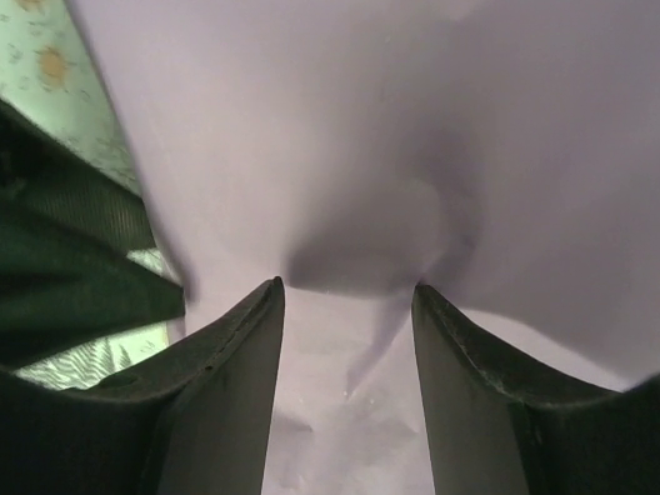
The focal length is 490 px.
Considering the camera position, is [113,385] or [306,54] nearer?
[113,385]

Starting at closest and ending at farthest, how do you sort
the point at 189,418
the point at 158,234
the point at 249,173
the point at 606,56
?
the point at 189,418 < the point at 606,56 < the point at 249,173 < the point at 158,234

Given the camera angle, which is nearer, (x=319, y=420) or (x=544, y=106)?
(x=544, y=106)

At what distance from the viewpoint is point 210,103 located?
17.1cm

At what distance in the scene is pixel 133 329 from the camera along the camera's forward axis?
6.56 inches

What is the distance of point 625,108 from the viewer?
11.5cm

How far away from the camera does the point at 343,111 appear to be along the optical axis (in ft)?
0.482

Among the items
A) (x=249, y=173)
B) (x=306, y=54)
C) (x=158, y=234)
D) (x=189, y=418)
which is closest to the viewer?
(x=189, y=418)

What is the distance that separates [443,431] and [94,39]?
7.49 inches

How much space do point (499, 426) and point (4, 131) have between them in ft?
0.599

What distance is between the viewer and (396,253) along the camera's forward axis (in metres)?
0.155

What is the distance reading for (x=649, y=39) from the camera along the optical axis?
4.26 inches

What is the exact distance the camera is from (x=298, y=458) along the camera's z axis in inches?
7.90

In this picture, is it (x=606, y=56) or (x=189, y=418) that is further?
(x=606, y=56)

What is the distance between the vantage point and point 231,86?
6.47 inches

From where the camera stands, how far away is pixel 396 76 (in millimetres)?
135

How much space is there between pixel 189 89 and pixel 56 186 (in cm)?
6.2

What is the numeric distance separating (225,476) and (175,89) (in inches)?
5.45

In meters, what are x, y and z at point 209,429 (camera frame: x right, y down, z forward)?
(-0.018, 0.027, 0.075)

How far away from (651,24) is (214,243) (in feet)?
0.504

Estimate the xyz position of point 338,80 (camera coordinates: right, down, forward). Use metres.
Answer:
(0.002, -0.050, 0.144)

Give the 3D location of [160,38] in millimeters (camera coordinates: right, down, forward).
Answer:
(-60, -74, 173)

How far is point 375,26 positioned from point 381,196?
49 mm
